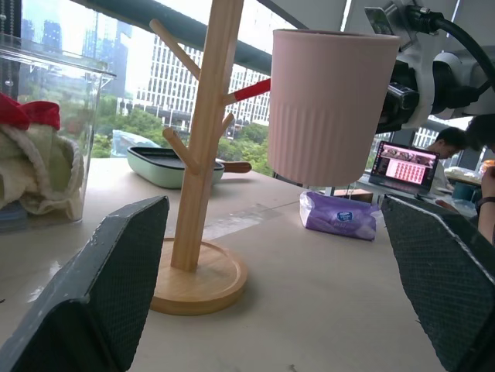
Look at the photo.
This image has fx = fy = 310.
Operator: Of the mug at pixel (325, 101) and the purple packet at pixel (340, 215), which lies nearer to the camera?
(a) the mug
(b) the purple packet
Robot: (a) the mug
Operator: Width of the mug at pixel (325, 101) please.
(a) 0.020 m
(b) 0.052 m
(c) 0.083 m
(d) 0.033 m
Robot: (c) 0.083 m
Operator: how far apart the purple packet at pixel (340, 215) and the mug at pixel (325, 101)
(a) 0.645 m
(b) 1.146 m
(c) 0.363 m
(d) 2.035 m
Robot: (c) 0.363 m
